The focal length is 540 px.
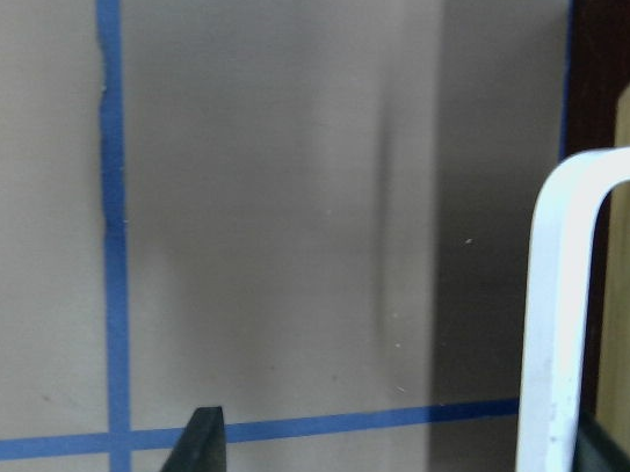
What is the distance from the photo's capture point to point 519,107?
0.936 feet

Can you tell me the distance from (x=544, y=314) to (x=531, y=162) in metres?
0.183

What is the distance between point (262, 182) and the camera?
0.860 ft

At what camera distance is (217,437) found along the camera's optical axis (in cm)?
13.4

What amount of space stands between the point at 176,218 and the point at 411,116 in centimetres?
12.6

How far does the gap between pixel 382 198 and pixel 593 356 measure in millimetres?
126

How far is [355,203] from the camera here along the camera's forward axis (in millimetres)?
273

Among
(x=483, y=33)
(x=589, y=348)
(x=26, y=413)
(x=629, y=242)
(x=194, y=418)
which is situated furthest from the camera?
(x=483, y=33)

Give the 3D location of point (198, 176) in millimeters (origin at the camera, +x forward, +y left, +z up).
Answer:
(255, 54, 27)

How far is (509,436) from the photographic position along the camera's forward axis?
0.307 meters

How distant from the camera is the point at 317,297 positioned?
0.901 feet

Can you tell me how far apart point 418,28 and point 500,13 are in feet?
0.153

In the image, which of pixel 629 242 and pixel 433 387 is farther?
pixel 433 387

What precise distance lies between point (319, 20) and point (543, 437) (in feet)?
0.681

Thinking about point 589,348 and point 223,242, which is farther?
point 223,242

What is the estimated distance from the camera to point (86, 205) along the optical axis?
0.246 metres

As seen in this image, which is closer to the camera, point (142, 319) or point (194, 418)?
point (194, 418)

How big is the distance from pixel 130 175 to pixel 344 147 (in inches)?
3.96

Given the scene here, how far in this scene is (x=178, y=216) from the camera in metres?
0.256

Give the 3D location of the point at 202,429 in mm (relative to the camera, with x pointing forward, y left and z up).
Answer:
(127, 26, -45)

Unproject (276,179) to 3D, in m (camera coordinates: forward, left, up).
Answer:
(0.263, 0.018, 0.027)

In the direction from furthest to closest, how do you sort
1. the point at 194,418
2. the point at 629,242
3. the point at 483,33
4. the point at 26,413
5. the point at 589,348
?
the point at 483,33 → the point at 26,413 → the point at 589,348 → the point at 629,242 → the point at 194,418

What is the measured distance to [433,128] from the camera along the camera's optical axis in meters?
0.277
